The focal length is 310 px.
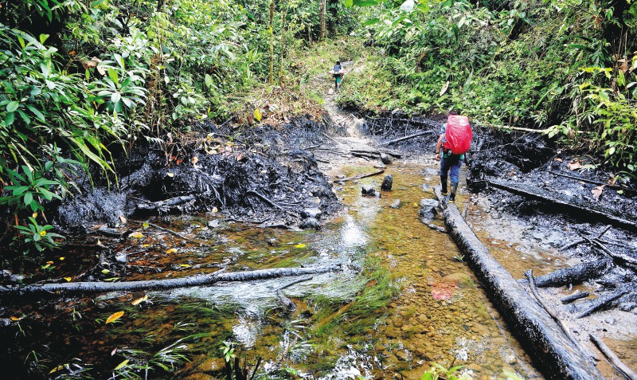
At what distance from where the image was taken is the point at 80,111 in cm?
297

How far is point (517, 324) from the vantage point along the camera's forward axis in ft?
10.9

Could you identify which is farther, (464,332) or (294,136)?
(294,136)

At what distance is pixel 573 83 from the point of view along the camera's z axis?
7.63 metres

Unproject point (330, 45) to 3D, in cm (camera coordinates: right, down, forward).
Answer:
(94, -1107, 2369)

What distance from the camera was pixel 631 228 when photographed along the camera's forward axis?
4.73m

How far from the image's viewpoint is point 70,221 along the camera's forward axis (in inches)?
194

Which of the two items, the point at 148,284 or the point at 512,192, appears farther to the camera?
the point at 512,192

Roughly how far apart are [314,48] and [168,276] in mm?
21635

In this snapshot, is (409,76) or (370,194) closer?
(370,194)

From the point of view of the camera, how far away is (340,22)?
1027 inches

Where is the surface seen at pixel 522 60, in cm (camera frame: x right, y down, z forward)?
(716, -455, 1087)

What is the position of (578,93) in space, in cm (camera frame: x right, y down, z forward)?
(621, -230, 741)

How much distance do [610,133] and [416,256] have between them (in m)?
4.96

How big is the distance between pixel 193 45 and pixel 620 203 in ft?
30.4

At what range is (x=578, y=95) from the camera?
24.3 feet

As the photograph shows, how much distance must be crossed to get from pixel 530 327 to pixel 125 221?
5.89m

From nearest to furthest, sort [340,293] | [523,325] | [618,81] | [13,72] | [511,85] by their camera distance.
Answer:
[13,72] → [523,325] → [340,293] → [618,81] → [511,85]

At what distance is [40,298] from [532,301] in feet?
17.8

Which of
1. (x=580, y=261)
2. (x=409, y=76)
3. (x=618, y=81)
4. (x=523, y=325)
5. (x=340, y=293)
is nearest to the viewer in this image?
(x=523, y=325)

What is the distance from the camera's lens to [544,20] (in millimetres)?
10703

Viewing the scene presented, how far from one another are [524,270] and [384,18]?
14.4 feet

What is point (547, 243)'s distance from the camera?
5.31m
